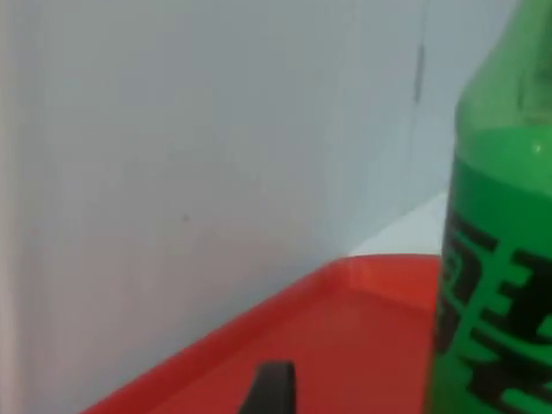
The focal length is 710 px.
* **pixel column 216, row 26 compared to pixel column 64, row 265, nearer:** pixel column 64, row 265
* **nearer item, pixel column 317, row 109 vs pixel column 324, row 395:** pixel column 324, row 395
* **Distance (pixel column 64, row 265, pixel column 317, row 109) (inches):** 8.1
* **farther one between pixel column 437, row 34 and pixel column 184, row 67:** pixel column 437, row 34
* **depth at pixel column 354, row 63 (inches):** 18.4
* **pixel column 437, row 34–pixel column 184, row 67 distance (inches):** 13.0
